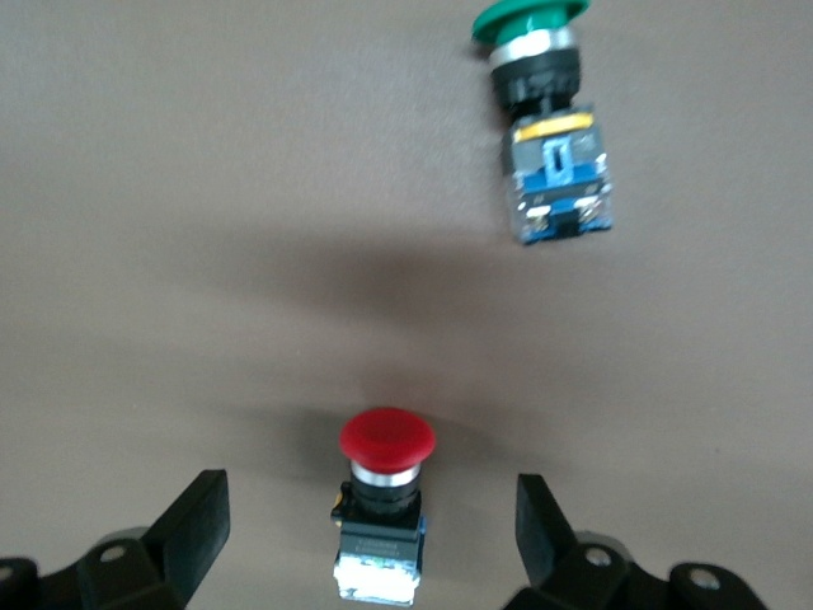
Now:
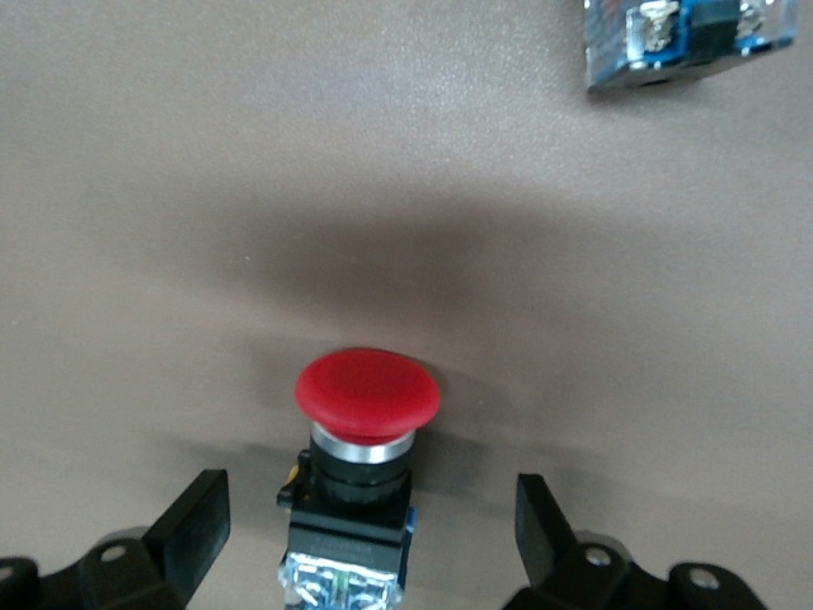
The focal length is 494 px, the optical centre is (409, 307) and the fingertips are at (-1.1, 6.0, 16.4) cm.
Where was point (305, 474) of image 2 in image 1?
[348, 498]
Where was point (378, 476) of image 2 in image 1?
[398, 495]
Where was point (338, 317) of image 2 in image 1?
[361, 387]
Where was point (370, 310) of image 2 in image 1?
[383, 381]
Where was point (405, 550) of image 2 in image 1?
[420, 546]
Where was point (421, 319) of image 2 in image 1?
[419, 385]
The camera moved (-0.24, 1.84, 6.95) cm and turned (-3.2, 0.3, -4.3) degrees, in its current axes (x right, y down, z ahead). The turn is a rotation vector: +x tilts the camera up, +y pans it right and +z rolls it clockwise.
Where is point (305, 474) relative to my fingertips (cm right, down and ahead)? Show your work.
In image 1: (348, 498)
Lens distortion: small
With the camera's turn undone = (348, 498) rotated by (3.2, -0.3, 4.3) degrees = (334, 462)
Shift in x = 334 − 305 = 29 px
Pixels from centre = 334 − 409 = -75 px
Depth = (focal length × move right − pixels from centre × move ahead) / shift = (494 × (-0.24) − (-75) × 6.95) / 29 = (-118.56 − (-521.25)) / 29 = 402.69 / 29 = 13.9 cm
Right of the camera = (x − centre x) × depth / focal length = (305 − 409) × 13.9 / 494 = -2.9 cm
Down from the camera = (y − centre y) × depth / focal length = (474 − 307) × 13.9 / 494 = 4.7 cm
Offset = (right, down, depth) − fingertips = (-2.9, 4.7, 13.9) − (-1.1, 6.0, 16.4) = (-1.8, -1.3, -2.5) cm
If I closed now, would that point be between the fingertips? maybe
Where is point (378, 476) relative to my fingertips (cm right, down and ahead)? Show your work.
In image 1: (398, 495)
Lens distortion: small
With the camera's turn undone = (398, 495) rotated by (3.2, -0.3, 4.3) degrees = (383, 463)
Shift in y = 463 − 476 = -13 px
Pixels from centre = 463 − 307 = 156 px
Depth = (focal length × move down − pixels from centre × move ahead) / shift = (494 × 1.84 − 156 × 6.95) / (-13) = (908.96 − 1084.2) / (-13) = -175.24 / (-13) = 13.5 cm
Right of the camera = (x − centre x) × depth / focal length = (378 − 409) × 13.5 / 494 = -0.8 cm
Down from the camera = (y − centre y) × depth / focal length = (476 − 307) × 13.5 / 494 = 4.6 cm
Offset = (right, down, depth) − fingertips = (-0.8, 4.6, 13.5) − (-1.1, 6.0, 16.4) = (0.3, -1.4, -2.9) cm
If I closed now, would that point be between the fingertips? maybe
